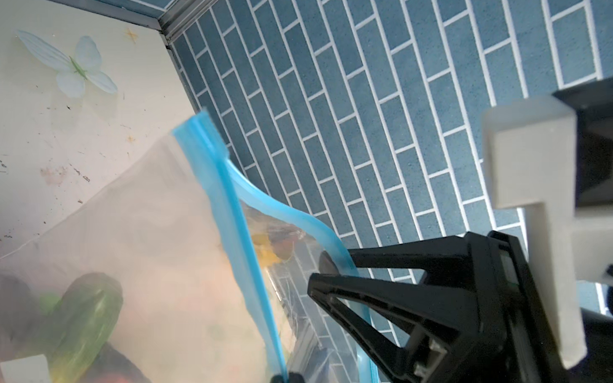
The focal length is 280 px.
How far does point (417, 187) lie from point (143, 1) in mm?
614

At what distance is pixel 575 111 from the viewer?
86 mm

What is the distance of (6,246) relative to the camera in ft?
0.862

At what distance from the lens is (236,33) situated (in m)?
0.610

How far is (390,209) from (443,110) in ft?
0.636

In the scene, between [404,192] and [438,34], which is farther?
[404,192]

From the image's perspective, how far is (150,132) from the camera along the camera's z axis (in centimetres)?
47.7

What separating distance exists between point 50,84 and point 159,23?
0.321 m

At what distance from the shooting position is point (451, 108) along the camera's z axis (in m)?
0.526

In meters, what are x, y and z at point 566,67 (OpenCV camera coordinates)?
(0.381, -0.168, 0.472)

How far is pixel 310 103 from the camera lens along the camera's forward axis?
1.970 feet

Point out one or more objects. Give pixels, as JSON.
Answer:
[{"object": "zipper", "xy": [237, 227]}]

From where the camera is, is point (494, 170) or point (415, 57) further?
point (415, 57)

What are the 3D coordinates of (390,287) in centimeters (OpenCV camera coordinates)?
(4.0, 4.5, 13.8)

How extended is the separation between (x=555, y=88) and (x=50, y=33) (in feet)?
2.397

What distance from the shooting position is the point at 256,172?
26.70 inches

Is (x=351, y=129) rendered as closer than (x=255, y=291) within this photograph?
No

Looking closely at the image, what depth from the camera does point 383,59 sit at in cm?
54.1
